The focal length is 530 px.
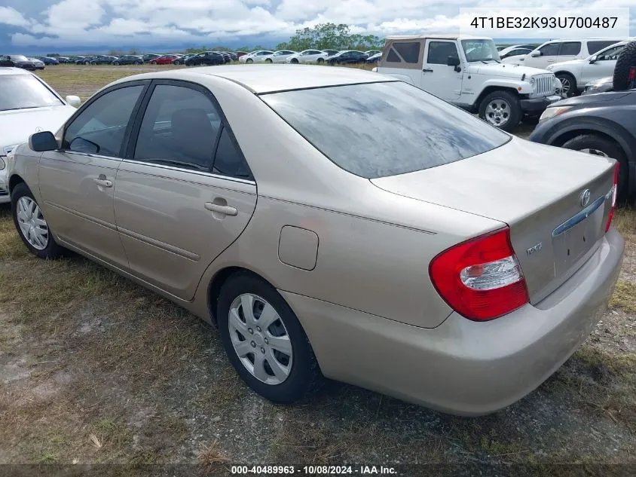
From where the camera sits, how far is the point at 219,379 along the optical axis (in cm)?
289

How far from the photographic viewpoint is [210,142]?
2.74 metres

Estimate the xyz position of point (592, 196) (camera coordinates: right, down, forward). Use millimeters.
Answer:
(1224, -188, 2374)

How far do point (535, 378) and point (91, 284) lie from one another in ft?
10.7

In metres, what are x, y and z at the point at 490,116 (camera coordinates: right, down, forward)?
(3.44, -2.43, 10.60)

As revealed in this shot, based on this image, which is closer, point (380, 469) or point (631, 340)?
point (380, 469)

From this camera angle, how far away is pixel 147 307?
12.1 ft

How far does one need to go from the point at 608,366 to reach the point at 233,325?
2.01 metres

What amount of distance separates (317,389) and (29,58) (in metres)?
57.0

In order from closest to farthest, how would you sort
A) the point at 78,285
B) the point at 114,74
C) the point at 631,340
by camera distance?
the point at 631,340
the point at 78,285
the point at 114,74

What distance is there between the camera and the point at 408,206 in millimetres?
1982

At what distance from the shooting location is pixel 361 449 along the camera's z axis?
7.74 feet

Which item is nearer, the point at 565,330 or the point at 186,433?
the point at 565,330

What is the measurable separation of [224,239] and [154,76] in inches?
53.8

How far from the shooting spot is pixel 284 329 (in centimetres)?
248

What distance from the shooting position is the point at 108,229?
3.42m

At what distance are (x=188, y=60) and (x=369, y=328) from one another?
192 feet

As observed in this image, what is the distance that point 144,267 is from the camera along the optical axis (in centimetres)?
323

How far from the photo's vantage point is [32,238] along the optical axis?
462cm

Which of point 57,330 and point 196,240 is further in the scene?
point 57,330

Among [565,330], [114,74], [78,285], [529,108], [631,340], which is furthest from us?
[114,74]

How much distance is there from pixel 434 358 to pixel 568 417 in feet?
3.44

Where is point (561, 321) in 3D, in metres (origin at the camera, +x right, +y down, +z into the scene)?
(0.94, 0.32, 2.07)
